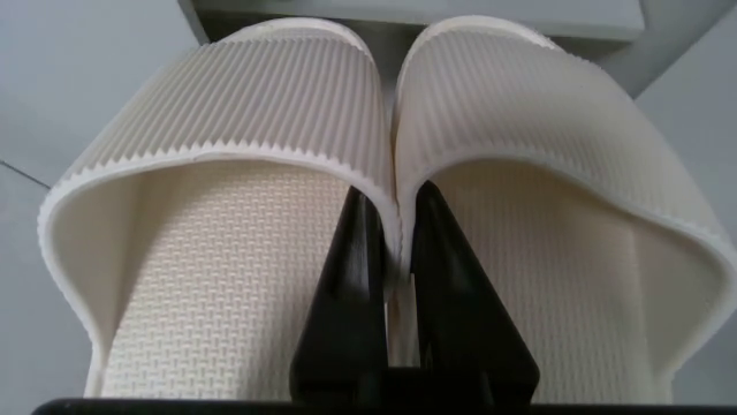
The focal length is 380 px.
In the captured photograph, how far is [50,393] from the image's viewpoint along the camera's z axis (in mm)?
542

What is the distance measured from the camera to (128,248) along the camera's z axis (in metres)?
0.14

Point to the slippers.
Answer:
[387, 175]
